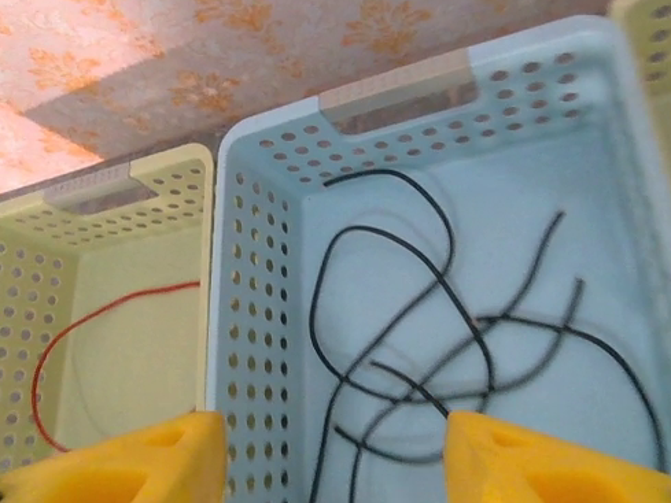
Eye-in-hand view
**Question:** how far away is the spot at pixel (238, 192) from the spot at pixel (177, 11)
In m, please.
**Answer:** 0.121 m

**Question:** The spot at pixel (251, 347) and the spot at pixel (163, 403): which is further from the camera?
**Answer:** the spot at pixel (163, 403)

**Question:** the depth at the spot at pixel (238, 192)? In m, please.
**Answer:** 0.306 m

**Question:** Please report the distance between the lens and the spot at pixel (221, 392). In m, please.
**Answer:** 0.265 m

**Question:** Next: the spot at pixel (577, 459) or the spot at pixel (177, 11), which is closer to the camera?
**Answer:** the spot at pixel (577, 459)

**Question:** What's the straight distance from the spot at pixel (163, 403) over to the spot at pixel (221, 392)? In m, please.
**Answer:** 0.128 m

